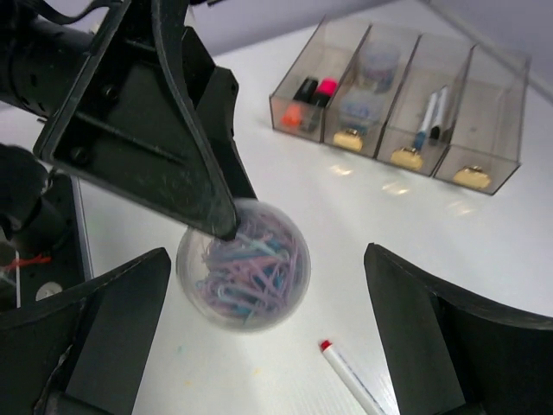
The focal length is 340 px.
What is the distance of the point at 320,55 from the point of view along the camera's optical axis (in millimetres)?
595

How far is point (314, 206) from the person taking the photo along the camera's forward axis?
1.451 ft

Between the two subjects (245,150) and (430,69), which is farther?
(430,69)

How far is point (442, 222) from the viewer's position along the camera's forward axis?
0.419 metres

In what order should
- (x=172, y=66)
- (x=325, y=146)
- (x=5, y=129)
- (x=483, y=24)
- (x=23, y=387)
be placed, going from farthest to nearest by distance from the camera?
(x=483, y=24), (x=5, y=129), (x=325, y=146), (x=172, y=66), (x=23, y=387)

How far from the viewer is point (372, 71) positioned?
0.512 metres

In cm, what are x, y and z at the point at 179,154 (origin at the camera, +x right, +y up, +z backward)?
(-4.3, 2.4, -14.6)

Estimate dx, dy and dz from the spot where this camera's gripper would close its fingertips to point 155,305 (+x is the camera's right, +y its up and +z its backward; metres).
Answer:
(-0.042, -0.017, 0.018)

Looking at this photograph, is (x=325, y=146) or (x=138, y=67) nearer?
(x=138, y=67)

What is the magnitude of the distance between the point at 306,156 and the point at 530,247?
29.6cm

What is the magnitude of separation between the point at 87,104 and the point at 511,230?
0.454 m

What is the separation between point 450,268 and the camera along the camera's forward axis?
0.388 meters

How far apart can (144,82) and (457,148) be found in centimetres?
36.5

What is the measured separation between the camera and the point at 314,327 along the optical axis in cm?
36.3

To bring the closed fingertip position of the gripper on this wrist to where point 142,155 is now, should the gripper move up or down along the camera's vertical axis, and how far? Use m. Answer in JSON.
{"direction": "up", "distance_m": 0.043}

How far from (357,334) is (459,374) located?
0.303 metres

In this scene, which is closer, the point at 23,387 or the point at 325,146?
the point at 23,387

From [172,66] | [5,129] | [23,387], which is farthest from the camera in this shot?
[5,129]

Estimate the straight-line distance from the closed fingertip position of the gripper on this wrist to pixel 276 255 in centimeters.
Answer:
0.5

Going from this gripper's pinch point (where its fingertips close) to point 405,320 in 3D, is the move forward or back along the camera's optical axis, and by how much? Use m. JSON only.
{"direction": "back", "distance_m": 0.047}

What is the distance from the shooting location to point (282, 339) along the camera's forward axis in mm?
358

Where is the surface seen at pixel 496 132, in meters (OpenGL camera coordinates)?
(0.317, 0.113, -0.491)

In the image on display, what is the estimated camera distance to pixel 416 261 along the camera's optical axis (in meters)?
0.395

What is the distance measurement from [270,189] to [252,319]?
1.038ft

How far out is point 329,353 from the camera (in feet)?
1.124

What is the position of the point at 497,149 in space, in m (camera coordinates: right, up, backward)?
(0.305, 0.085, -0.471)

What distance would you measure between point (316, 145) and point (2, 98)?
0.367 m
